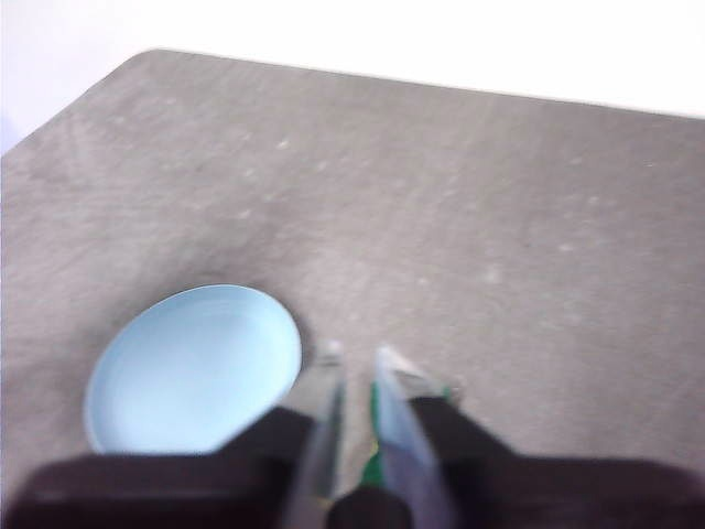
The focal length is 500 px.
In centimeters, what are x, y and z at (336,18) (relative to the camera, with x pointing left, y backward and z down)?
(3.8, -76.3, -37.5)

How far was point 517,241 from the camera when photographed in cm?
55.8

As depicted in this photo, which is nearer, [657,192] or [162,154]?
[657,192]

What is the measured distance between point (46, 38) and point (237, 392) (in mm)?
756

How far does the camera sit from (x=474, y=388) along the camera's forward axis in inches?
17.80

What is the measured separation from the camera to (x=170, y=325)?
525 mm

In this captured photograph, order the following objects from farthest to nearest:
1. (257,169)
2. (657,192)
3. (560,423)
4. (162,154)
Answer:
1. (162,154)
2. (257,169)
3. (657,192)
4. (560,423)

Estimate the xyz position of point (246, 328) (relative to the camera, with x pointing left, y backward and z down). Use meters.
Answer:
(0.119, -0.514, 0.068)

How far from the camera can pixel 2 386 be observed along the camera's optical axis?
0.51 metres

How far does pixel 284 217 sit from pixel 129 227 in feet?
0.67

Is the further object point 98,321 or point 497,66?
point 497,66

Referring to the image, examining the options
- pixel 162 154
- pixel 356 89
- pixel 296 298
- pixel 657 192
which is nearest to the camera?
pixel 296 298

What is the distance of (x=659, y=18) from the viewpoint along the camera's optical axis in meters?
0.59

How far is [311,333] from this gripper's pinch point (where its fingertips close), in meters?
0.38

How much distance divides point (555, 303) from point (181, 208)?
1.555 feet

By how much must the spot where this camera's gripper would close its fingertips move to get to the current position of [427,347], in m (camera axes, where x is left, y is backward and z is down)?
(-0.065, -0.351, 0.057)

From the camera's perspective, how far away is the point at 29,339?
542mm

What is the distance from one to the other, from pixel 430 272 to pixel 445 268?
1.8 centimetres

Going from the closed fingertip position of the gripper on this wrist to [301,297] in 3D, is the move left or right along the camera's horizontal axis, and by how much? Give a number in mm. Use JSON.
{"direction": "left", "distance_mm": 65}

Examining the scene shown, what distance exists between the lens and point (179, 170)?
28.04 inches

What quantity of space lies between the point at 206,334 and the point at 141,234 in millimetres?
200

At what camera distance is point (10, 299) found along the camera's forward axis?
58.5cm

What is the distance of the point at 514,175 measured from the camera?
627 mm

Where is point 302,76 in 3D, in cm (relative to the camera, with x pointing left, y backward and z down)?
(9.9, -84.0, -31.5)

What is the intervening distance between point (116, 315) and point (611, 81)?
0.69 meters

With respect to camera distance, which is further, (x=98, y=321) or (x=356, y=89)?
(x=356, y=89)

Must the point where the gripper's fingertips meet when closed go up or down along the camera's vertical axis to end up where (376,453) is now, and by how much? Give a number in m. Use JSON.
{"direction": "down", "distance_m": 0.128}
